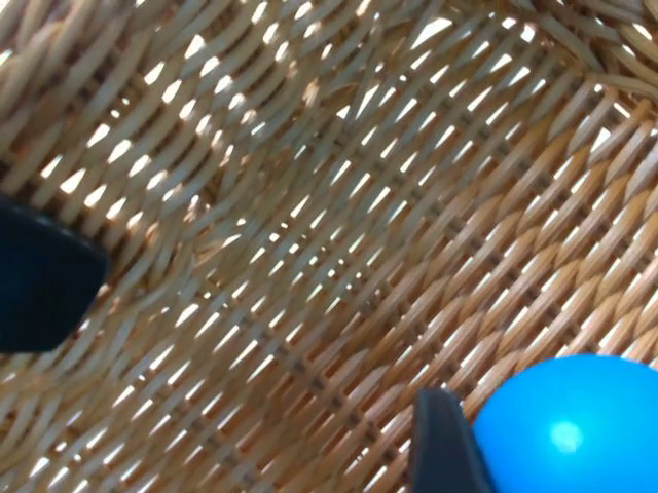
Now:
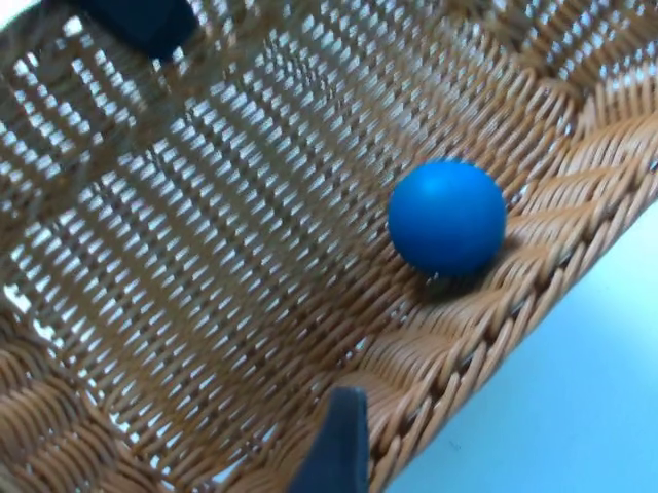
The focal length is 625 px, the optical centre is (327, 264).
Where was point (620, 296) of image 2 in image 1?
out of view
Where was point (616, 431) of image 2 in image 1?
out of view
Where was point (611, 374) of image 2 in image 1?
out of view
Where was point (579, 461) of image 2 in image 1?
out of view
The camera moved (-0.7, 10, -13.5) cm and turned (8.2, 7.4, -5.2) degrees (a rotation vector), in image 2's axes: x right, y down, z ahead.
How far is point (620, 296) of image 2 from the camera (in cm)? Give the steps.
In image 1: out of view, so can't triangulate
Depth by eye ≈ 36.9 cm
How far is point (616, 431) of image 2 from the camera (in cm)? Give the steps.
In image 1: out of view, so can't triangulate
Depth by eye ≈ 34.5 cm
